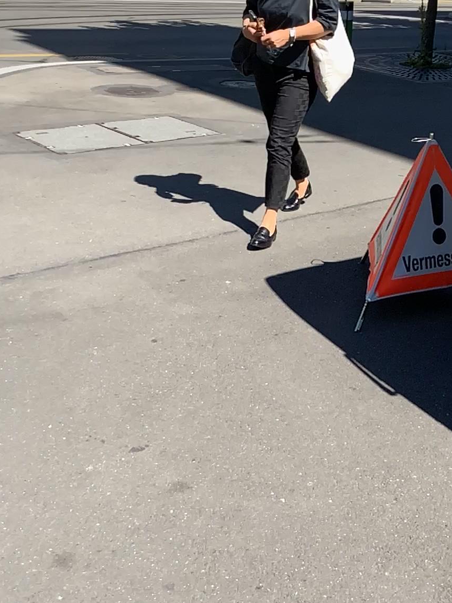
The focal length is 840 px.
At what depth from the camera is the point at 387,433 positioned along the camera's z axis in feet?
8.37

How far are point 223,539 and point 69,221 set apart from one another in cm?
262

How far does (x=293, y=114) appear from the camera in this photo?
13.4 feet

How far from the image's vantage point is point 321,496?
2258 millimetres

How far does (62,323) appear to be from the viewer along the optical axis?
323cm

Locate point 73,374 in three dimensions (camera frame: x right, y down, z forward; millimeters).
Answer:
(-511, 247, 2865)

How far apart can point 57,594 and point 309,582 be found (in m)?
0.57

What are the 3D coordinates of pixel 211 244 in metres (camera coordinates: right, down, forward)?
(-0.07, -0.28, 4.12)

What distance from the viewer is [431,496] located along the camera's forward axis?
226cm

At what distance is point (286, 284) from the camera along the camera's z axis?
366 centimetres

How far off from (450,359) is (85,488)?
4.78 ft

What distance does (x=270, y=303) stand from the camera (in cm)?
345

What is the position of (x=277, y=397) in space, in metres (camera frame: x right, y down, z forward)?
(0.17, 0.32, 2.75)

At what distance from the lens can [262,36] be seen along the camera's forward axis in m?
4.11

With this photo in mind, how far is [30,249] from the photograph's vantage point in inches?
158
